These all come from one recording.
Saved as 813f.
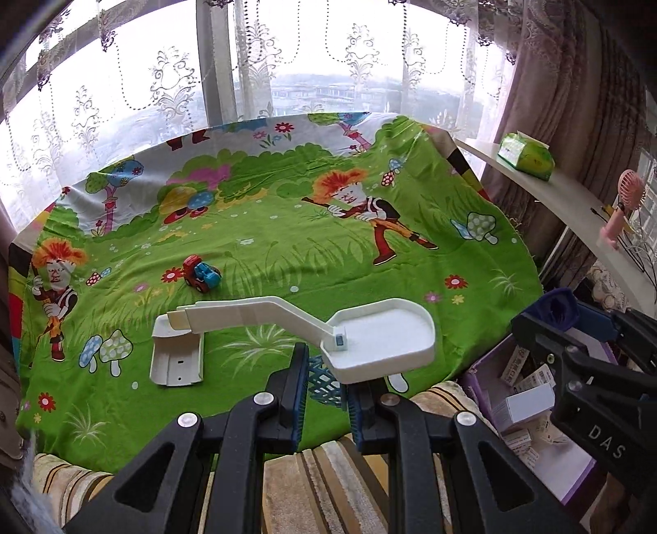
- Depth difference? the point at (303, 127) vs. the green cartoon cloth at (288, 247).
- It's 17 cm farther away.
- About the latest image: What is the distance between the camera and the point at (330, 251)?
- 36 cm, roughly.
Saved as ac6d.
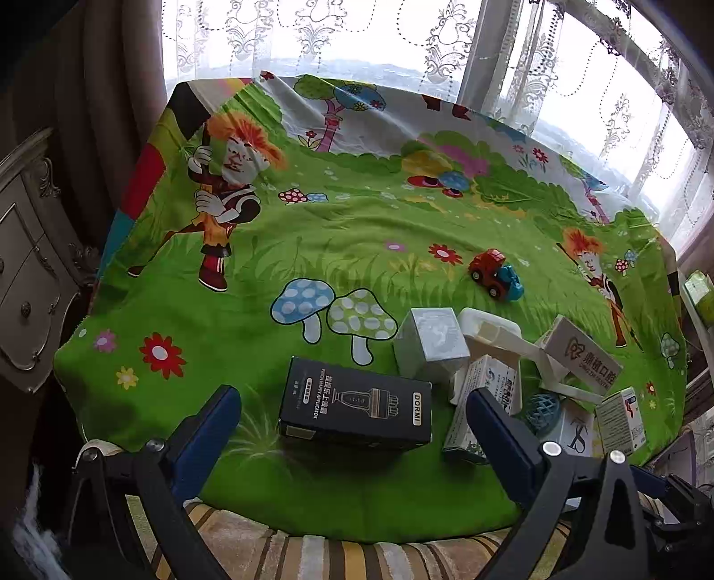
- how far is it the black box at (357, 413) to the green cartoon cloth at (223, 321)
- That's roughly 12 cm.
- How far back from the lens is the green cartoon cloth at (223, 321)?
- Somewhere near 19 cm.
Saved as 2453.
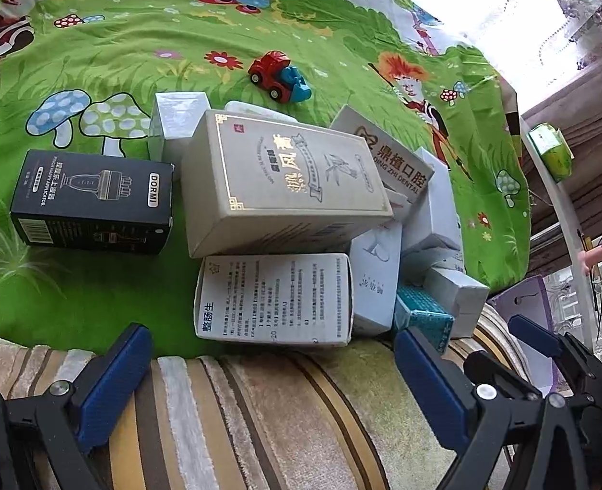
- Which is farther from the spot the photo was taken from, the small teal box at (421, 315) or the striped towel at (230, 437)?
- The small teal box is further.
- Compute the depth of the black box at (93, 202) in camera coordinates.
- Looks like 11 cm.
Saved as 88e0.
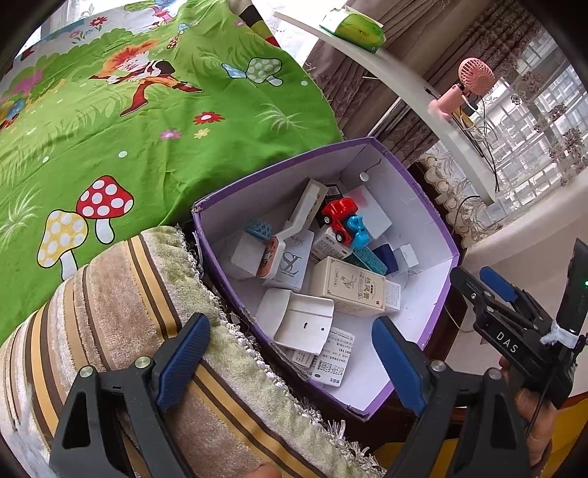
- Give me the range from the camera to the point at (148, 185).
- Estimated at 17 cm.
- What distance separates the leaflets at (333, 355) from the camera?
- Estimated at 24 cm.
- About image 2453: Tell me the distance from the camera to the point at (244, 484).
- About 8 cm from the camera.
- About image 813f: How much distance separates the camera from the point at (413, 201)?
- Around 40 cm.
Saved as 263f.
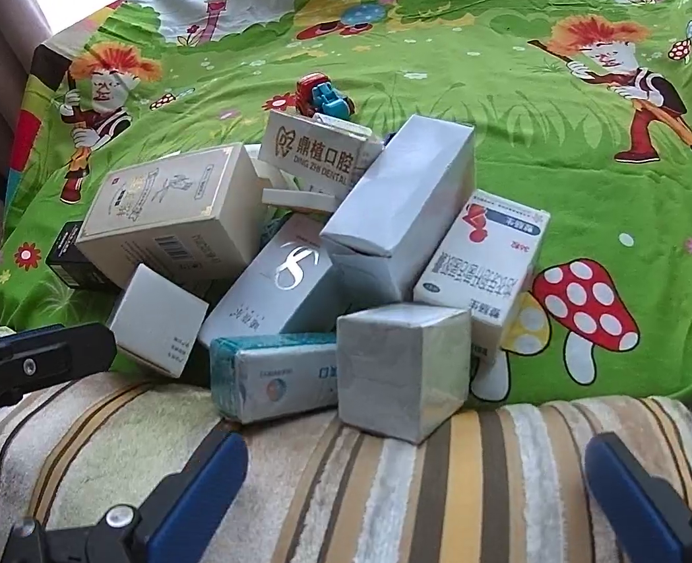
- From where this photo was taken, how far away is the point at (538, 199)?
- 23 cm, roughly.
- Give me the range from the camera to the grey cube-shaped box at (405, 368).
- I'd say 13 cm.
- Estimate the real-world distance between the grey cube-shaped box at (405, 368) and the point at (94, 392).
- Estimated: 15 cm.
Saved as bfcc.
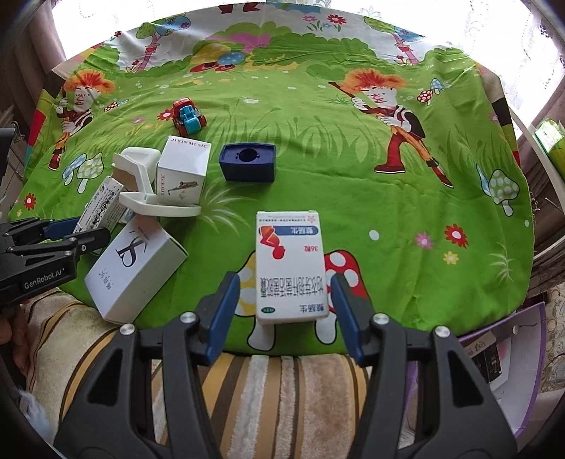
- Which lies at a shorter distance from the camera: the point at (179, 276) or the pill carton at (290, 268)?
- The pill carton at (290, 268) is closest.
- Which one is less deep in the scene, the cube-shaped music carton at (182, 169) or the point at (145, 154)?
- That's the cube-shaped music carton at (182, 169).
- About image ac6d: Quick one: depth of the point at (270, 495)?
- Its depth is about 13 cm.
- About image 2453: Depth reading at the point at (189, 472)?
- Close to 7 cm.
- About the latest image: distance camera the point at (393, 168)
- It's 22 cm away.
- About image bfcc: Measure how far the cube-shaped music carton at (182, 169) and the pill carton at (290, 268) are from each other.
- The distance is about 11 cm.
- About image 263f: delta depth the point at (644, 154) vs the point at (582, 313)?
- That's about 5 cm.
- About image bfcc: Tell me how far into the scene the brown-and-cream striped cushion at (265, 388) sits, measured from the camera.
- Roughly 9 cm from the viewpoint.
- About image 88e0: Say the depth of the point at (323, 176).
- Estimated at 33 cm.
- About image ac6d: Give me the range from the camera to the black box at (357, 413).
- 13 cm or so.
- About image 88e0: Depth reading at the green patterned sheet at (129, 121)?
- It's about 18 cm away.
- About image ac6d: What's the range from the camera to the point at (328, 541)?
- Close to 12 cm.
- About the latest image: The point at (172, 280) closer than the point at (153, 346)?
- No.
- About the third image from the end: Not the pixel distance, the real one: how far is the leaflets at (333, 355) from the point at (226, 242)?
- That's roughly 18 cm.
